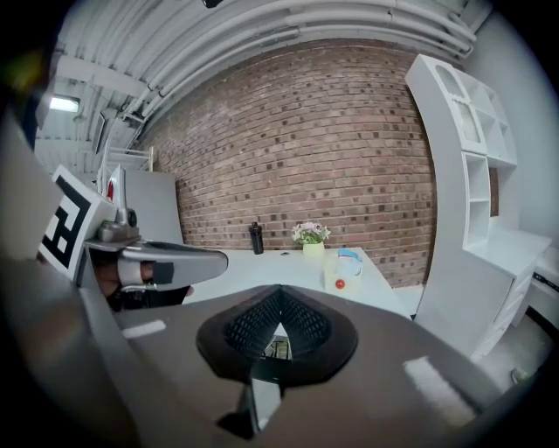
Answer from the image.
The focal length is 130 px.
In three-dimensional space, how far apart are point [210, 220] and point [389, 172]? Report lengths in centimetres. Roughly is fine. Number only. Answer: 136
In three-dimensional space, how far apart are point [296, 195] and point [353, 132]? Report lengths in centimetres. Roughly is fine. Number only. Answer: 54
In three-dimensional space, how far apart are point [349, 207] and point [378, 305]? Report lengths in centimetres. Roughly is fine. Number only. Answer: 58
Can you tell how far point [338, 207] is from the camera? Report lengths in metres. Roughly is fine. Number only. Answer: 0.77
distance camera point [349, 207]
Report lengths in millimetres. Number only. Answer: 748
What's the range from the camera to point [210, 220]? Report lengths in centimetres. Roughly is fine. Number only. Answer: 105
